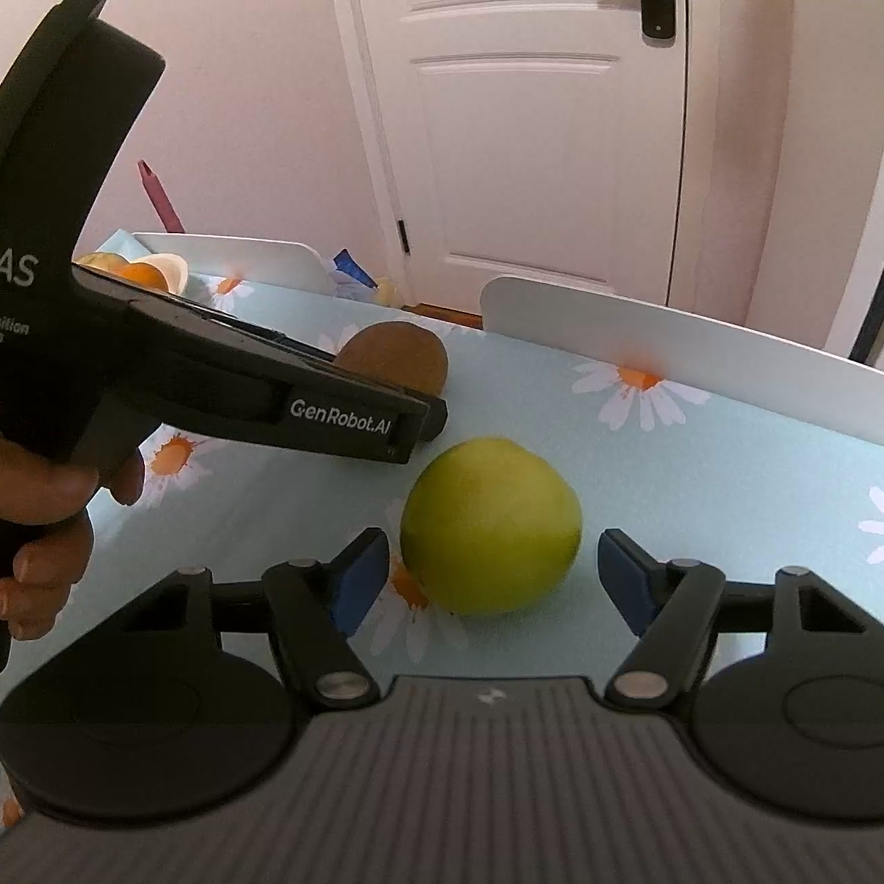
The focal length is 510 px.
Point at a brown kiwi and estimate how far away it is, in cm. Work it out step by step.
Location: (401, 354)
Edges: (349, 339), (447, 366)
Apparent size = sqrt((447 - 349)**2 + (366 - 339)**2) = 102 px
True size ~ 4.6 cm
Distance from the camera = focal length * true size / apparent size = 510 * 4.6 / 102 = 23.0 cm
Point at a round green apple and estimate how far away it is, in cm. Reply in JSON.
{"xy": [491, 523], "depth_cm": 12.8}
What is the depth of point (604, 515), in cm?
18.7
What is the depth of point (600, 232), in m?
1.11
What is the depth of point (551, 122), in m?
0.95
